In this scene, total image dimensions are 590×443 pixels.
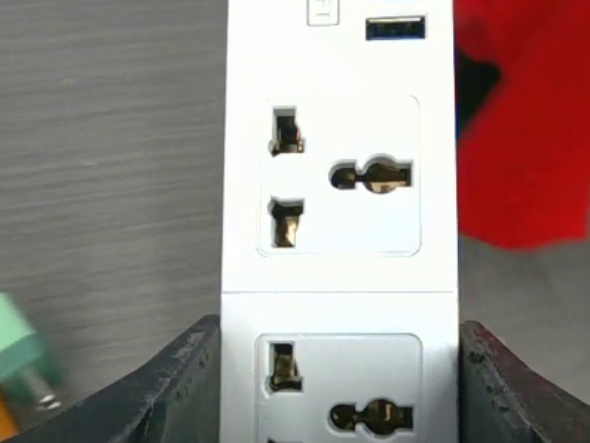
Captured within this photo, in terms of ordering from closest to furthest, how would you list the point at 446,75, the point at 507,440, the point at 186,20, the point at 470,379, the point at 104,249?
1. the point at 507,440
2. the point at 470,379
3. the point at 446,75
4. the point at 104,249
5. the point at 186,20

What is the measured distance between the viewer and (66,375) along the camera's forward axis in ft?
1.180

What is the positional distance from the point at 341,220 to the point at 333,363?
29 mm

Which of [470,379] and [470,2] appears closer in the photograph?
[470,379]

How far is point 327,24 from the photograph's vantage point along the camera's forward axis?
0.140 m

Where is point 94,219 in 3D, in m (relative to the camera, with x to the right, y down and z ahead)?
(-0.124, -0.001, 0.412)

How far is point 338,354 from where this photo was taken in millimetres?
127

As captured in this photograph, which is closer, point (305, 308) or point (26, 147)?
point (305, 308)

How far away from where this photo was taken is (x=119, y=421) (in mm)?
86

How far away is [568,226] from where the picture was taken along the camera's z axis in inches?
11.12

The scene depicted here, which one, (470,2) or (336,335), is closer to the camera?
(336,335)

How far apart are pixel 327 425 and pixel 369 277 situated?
0.031 meters

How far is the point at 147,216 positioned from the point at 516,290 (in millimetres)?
243

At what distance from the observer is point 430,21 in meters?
0.136

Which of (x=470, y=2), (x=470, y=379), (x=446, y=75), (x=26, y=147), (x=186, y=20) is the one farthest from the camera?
(x=186, y=20)

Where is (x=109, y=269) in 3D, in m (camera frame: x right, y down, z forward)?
(-0.111, 0.030, 0.395)

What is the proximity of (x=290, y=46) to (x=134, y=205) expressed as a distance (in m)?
0.298

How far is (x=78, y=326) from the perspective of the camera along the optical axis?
0.375 meters

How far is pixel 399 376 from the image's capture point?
0.124 meters

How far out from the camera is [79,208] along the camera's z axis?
415 mm

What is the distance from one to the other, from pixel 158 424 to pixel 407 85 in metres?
0.084

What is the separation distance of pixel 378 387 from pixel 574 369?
31.2 centimetres

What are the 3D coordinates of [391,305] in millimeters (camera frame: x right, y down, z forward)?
(19, 17, 127)
